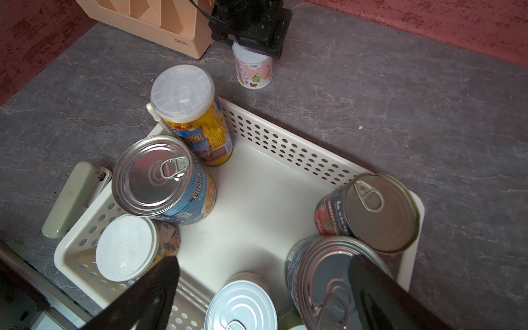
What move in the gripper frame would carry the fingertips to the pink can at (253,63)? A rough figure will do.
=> 15 millimetres to the left, 86 millimetres up and 303 millimetres forward
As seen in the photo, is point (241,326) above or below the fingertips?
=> Below
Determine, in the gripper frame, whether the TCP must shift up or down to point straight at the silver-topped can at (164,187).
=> Down
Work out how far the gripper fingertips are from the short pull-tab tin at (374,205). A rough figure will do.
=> 147 millimetres
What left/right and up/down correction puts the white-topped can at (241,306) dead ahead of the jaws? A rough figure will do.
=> 22 millimetres to the left and 126 millimetres down
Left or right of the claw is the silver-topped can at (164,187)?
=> Left
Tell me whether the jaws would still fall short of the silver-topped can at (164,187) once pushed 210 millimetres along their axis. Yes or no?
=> No
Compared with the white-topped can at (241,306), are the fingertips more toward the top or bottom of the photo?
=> Top
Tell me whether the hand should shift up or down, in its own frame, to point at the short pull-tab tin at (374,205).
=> Down
